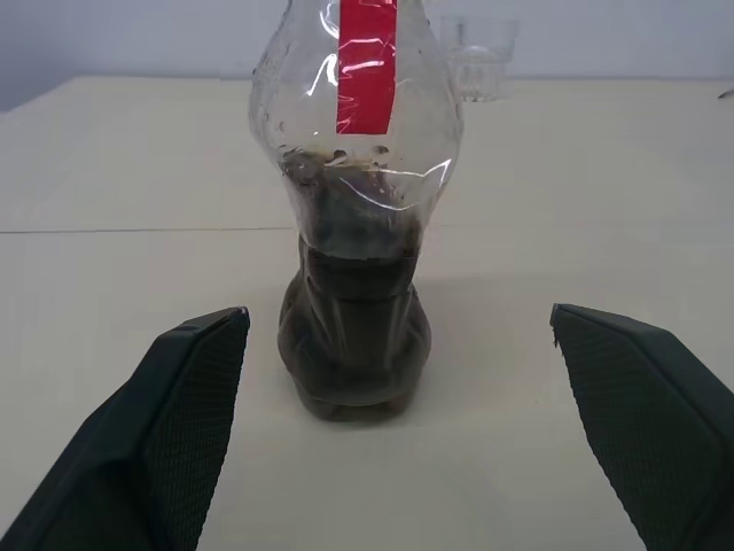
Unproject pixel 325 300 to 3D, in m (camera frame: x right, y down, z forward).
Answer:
(-0.012, 0.006, 0.126)

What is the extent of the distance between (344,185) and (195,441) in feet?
0.205

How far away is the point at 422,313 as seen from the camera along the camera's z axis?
160mm

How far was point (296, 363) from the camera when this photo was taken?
5.83 inches

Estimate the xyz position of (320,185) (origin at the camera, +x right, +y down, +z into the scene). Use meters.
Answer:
(-0.011, -0.022, 0.106)

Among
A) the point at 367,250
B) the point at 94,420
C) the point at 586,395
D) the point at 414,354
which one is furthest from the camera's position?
the point at 414,354

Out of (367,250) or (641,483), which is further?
(367,250)

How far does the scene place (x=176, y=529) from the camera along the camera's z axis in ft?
0.212

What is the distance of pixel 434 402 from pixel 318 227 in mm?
80

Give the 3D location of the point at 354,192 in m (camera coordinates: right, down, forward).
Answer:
(-0.003, -0.020, 0.106)

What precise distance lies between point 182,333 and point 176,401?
0.015m

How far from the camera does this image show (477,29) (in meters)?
0.462

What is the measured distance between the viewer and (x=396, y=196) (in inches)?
4.25

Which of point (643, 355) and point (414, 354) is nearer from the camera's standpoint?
point (643, 355)

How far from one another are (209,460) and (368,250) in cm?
6.0

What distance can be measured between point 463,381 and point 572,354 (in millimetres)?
73

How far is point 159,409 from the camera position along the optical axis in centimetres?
6.2

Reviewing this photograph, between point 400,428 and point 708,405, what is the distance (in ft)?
0.332

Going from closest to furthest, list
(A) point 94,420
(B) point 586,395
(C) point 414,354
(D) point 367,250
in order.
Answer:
(A) point 94,420
(B) point 586,395
(D) point 367,250
(C) point 414,354

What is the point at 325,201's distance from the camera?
108 mm

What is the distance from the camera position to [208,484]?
7.6 cm

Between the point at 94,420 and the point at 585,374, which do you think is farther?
the point at 585,374

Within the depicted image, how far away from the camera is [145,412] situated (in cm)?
6.1
